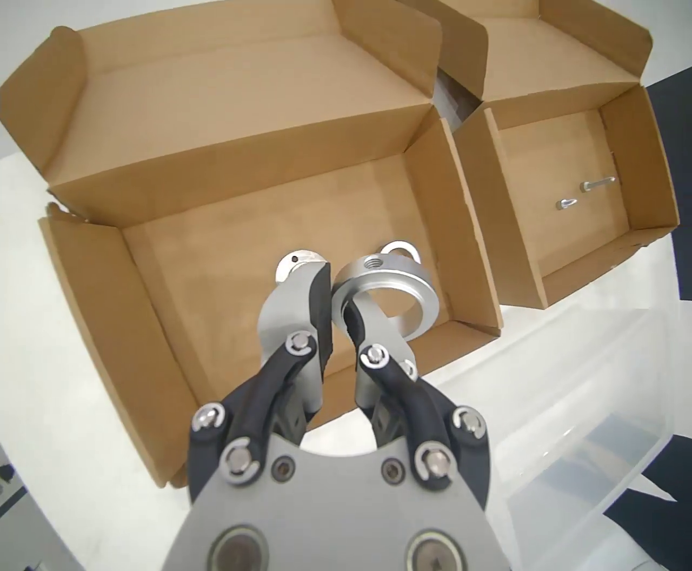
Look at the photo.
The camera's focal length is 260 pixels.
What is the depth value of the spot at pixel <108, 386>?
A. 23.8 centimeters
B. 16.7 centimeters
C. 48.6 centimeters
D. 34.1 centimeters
B
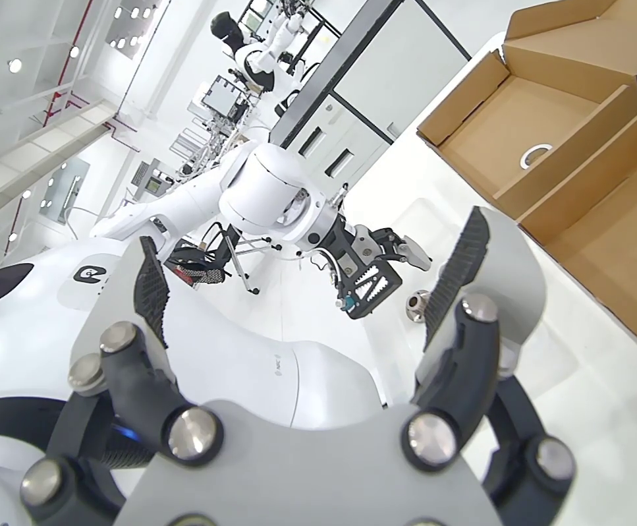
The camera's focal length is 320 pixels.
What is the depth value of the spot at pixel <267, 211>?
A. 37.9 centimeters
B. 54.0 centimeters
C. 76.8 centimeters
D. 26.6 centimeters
A
